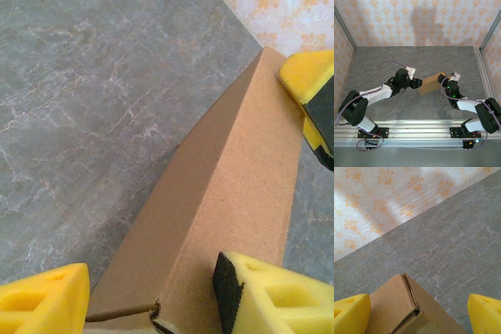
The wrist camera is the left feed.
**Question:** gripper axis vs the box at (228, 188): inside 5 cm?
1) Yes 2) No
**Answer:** 1

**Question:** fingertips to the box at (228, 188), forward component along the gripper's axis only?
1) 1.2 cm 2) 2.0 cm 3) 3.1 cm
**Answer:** 3

